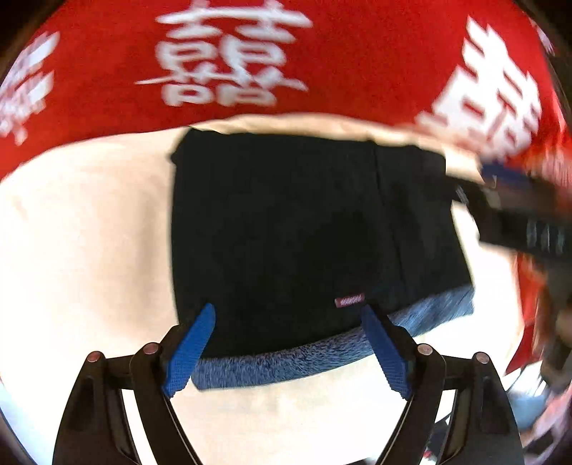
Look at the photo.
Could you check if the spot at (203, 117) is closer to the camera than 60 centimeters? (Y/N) Y
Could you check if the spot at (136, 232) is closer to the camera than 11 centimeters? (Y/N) N
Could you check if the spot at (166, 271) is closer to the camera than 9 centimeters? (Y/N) N
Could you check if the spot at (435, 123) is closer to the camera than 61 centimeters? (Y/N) Y
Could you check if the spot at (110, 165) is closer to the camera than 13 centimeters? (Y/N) N
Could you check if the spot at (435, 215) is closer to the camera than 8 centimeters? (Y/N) N
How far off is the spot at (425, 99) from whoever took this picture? 20.6 centimeters
